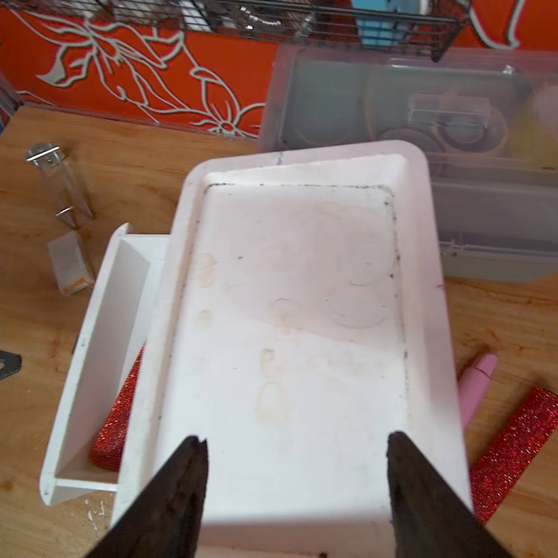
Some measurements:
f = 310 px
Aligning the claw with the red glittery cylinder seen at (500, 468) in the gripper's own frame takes 0.237 m right and 0.267 m down.
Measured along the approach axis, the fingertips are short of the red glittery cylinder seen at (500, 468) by 0.172 m.
